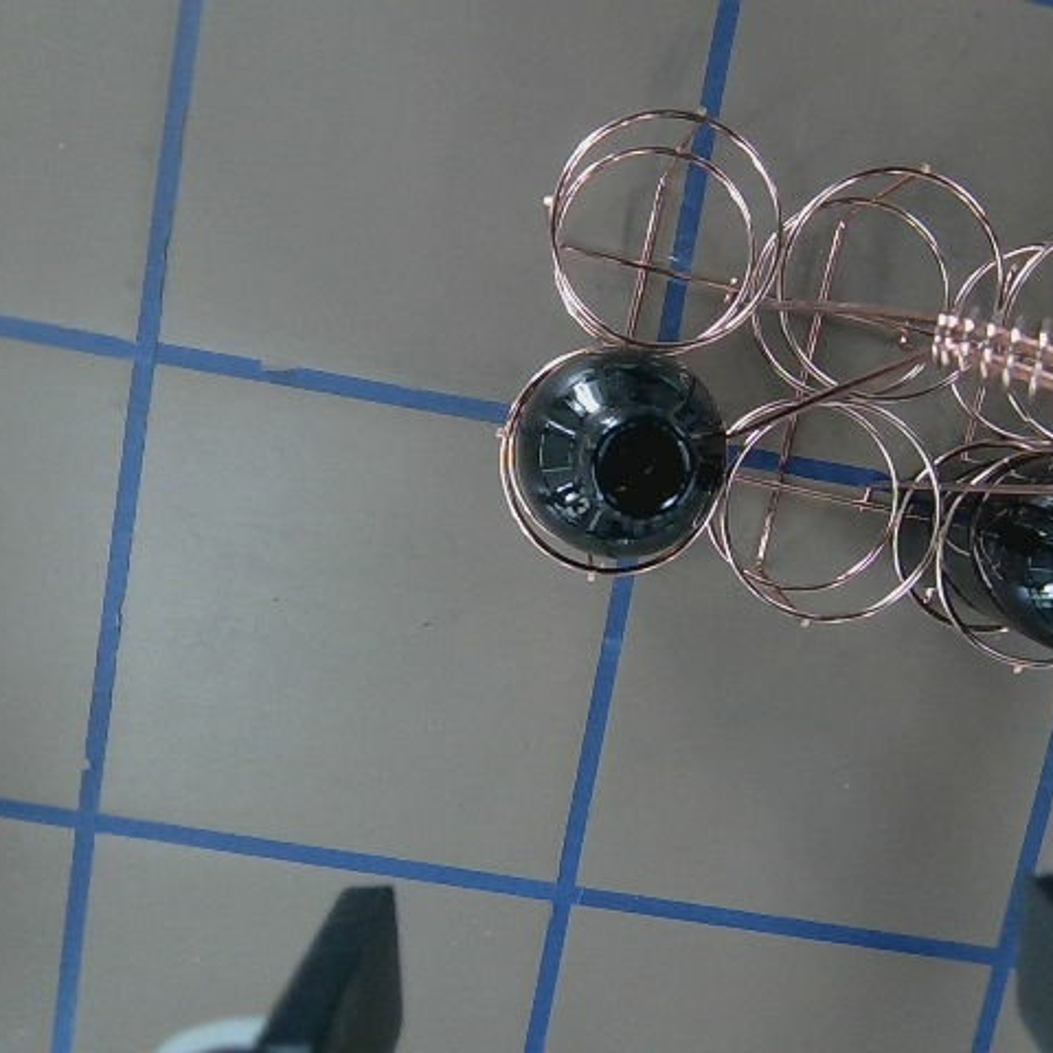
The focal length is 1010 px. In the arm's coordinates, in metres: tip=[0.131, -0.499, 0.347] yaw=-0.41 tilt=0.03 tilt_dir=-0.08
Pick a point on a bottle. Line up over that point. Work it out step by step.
Bottle: pixel (624, 450)
Going straight down, the gripper lands at: (629, 586)
Offset right in the image ≈ -0.008 m
Offset up in the image ≈ 0.069 m
Image right, in the arm's axes = (cos(yaw), sin(yaw)) = (cos(-0.41), sin(-0.41)) = (0.917, -0.399)
Image up, in the arm's axes = (-sin(yaw), cos(yaw)) = (0.399, 0.917)
Move = offset right × image right + offset up × image up = -0.008 × (0.917, -0.399) + 0.069 × (0.399, 0.917) = (0.020, 0.066) m
New position = tip + move = (0.131, -0.499) + (0.020, 0.066) = (0.151, -0.433) m
Distance to move = √(0.020² + 0.066²) = 0.069 m
Lined up already (within 0.02 m)? 0.069 ≥ 0.02, so no
